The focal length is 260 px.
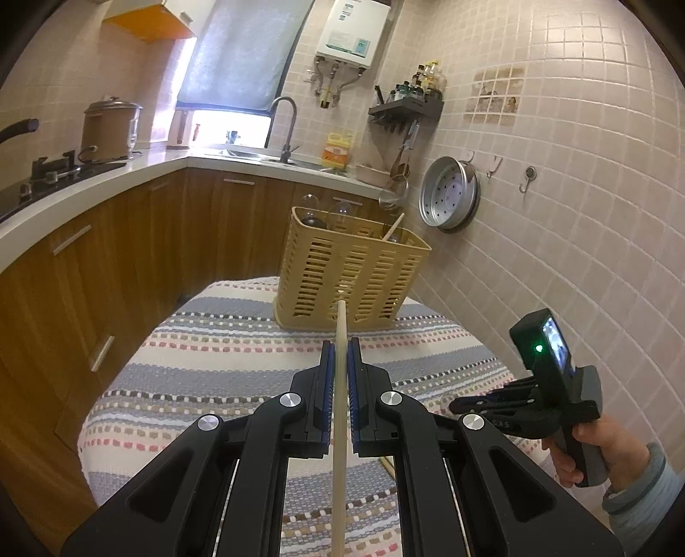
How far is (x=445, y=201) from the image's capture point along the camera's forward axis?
0.89 metres

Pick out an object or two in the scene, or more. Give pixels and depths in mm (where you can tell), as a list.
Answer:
- chopstick (341, 385)
- basket (351, 265): 314 mm

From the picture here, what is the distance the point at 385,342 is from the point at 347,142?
57.29 inches

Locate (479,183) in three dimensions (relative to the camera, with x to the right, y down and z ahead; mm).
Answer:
(441, -323, 723)

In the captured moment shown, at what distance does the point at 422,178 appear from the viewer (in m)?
1.07

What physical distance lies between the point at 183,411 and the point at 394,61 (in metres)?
1.82

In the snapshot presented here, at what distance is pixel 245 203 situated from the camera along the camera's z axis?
42.67 inches

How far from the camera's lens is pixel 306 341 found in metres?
0.33

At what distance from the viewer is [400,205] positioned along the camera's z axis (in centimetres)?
122.1

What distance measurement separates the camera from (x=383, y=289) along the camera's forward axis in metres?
0.36

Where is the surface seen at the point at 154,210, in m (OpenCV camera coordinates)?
(-0.681, -0.265, 0.749)

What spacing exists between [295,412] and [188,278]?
138.5 cm

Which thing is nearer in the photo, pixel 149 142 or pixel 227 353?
pixel 227 353

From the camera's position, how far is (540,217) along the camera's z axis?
1.651 ft

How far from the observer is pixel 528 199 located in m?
0.54

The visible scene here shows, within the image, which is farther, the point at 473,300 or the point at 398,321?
the point at 473,300

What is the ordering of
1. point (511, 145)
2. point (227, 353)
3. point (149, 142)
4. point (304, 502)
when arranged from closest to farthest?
point (304, 502)
point (227, 353)
point (511, 145)
point (149, 142)

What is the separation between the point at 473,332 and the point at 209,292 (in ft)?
2.27
